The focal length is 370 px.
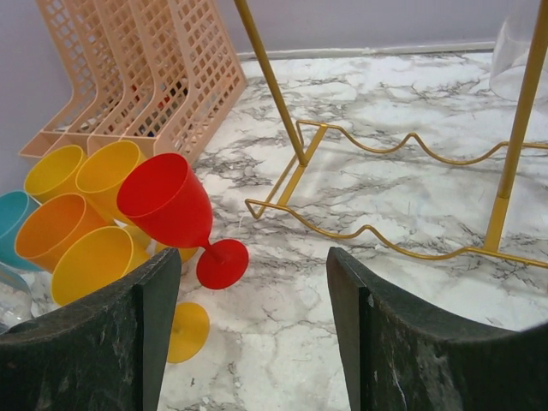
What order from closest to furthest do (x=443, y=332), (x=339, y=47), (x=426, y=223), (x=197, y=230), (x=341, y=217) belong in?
(x=443, y=332) → (x=197, y=230) → (x=426, y=223) → (x=341, y=217) → (x=339, y=47)

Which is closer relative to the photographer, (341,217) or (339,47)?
(341,217)

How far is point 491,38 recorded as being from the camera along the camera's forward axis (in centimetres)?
61.1

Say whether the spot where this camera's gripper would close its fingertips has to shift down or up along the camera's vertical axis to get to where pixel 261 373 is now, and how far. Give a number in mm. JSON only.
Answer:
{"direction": "down", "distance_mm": 156}

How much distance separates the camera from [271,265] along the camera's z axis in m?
0.467

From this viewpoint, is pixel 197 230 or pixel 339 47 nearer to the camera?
pixel 197 230

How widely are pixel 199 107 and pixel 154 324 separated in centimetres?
58.1

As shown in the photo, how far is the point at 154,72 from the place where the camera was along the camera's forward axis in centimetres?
64.6

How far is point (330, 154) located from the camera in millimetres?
558

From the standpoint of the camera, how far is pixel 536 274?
36.6 centimetres

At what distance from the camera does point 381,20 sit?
0.670m

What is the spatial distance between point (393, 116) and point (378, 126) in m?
0.029

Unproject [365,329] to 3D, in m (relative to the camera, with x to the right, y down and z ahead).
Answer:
(0.023, 0.031, 0.092)

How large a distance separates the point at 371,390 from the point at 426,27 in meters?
0.705

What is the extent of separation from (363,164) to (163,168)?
275mm

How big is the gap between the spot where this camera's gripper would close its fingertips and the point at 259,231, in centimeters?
35.9

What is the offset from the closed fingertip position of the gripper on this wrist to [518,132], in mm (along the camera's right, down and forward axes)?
(212, -81, 163)

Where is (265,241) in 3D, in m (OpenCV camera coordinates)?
(-0.011, 0.048, 0.493)

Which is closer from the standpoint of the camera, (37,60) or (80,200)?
(80,200)

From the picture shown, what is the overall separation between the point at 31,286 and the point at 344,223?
1.641ft

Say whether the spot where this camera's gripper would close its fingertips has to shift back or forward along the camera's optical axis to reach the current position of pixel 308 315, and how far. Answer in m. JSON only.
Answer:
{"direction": "forward", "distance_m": 0.262}

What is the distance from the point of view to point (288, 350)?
0.393 meters

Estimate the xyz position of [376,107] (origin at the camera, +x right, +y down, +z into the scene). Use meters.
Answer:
(0.163, -0.156, 0.594)

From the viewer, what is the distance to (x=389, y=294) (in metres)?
0.093

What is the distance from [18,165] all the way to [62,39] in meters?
0.282

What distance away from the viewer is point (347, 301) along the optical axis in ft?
0.369

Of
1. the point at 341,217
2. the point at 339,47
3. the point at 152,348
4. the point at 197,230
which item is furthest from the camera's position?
the point at 339,47
